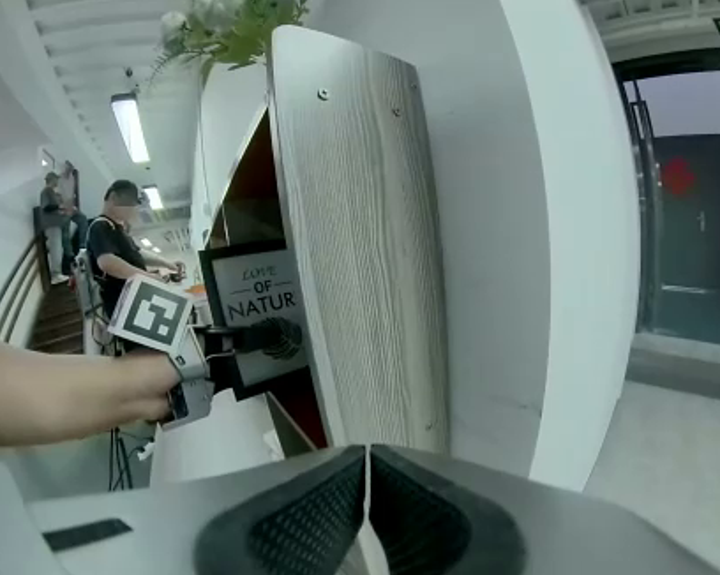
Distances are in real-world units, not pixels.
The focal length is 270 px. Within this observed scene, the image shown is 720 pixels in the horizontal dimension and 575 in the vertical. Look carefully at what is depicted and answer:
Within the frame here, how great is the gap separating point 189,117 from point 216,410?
309.1 centimetres

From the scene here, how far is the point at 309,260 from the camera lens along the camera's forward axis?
165 millimetres

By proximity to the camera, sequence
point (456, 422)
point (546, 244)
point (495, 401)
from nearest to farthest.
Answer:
point (546, 244)
point (495, 401)
point (456, 422)

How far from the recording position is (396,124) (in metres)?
0.20

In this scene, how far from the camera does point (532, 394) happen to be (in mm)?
183

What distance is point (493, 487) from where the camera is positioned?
60 mm

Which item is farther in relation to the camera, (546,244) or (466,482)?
(546,244)

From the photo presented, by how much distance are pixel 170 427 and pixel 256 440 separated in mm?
465

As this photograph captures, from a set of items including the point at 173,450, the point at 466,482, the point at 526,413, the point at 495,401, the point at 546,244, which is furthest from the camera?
the point at 173,450

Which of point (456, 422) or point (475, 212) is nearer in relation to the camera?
point (475, 212)

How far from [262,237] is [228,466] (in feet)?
1.87

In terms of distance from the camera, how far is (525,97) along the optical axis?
0.15m

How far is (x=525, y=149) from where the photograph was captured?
16.0 centimetres

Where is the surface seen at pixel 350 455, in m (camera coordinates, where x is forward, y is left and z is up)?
(0.092, 0.004, -0.065)

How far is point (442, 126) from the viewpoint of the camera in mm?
208

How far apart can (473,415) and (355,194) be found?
22.9 cm

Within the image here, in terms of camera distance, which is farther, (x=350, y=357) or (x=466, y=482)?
(x=350, y=357)

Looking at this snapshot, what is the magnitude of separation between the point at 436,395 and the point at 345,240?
0.566 feet

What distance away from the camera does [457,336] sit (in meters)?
0.24

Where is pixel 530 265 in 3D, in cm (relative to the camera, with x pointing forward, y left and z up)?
(17.4, -12.3, 1.8)

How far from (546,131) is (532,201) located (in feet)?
0.19

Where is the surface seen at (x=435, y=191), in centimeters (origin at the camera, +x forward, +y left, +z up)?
(22.7, -6.6, 8.6)

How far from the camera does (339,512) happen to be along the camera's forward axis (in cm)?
7.3
